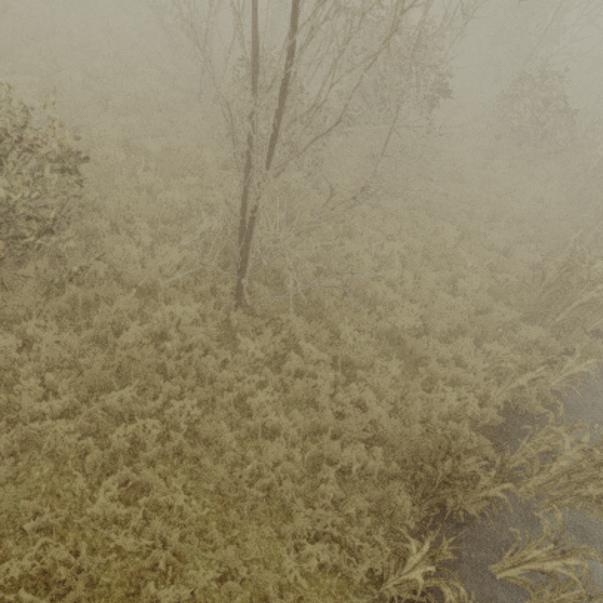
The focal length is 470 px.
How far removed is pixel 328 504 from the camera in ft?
22.1

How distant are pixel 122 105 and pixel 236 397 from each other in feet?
31.2

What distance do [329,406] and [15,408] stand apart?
483 cm

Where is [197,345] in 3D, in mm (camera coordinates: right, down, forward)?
(-1838, 786, 8076)

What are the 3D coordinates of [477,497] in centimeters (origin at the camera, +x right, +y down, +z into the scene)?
(248, 283, 715)

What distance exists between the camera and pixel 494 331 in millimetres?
9916

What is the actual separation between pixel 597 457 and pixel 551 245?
23.8 ft

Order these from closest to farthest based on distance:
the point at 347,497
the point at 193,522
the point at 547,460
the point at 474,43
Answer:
the point at 193,522 < the point at 347,497 < the point at 547,460 < the point at 474,43

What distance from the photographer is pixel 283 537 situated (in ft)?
21.3

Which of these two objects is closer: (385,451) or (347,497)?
(347,497)

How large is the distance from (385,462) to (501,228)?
7.94 metres

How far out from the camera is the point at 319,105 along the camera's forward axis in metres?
6.42

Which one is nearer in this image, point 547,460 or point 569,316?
point 547,460

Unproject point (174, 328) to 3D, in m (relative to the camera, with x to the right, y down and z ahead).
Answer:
(-2.23, 0.47, 7.98)

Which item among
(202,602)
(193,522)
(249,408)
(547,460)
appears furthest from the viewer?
(547,460)

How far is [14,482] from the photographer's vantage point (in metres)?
5.87

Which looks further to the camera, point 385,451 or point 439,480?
point 385,451

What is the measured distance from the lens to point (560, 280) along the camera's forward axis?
10592mm

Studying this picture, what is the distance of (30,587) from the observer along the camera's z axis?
5.17 metres

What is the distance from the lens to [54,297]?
7.88 meters

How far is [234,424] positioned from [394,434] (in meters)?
2.54

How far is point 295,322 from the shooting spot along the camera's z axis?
28.2 feet

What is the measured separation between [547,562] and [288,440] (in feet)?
11.6
